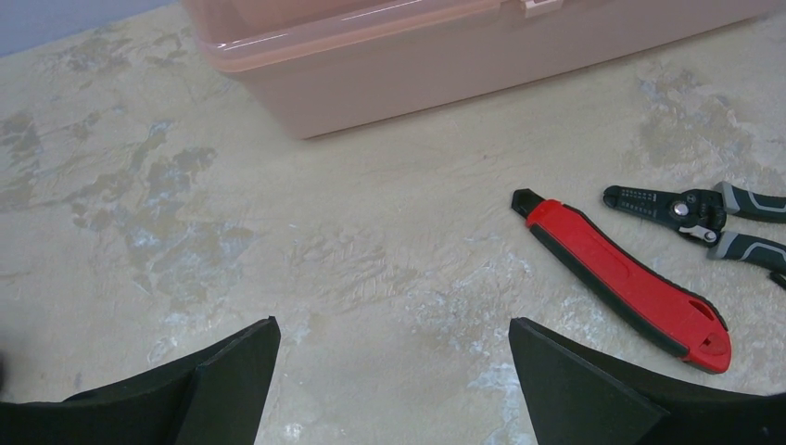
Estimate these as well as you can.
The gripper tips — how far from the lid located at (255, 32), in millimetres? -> 178mm.
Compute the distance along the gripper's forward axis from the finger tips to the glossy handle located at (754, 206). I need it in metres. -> 0.120m.
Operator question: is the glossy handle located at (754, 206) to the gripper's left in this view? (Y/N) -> N.
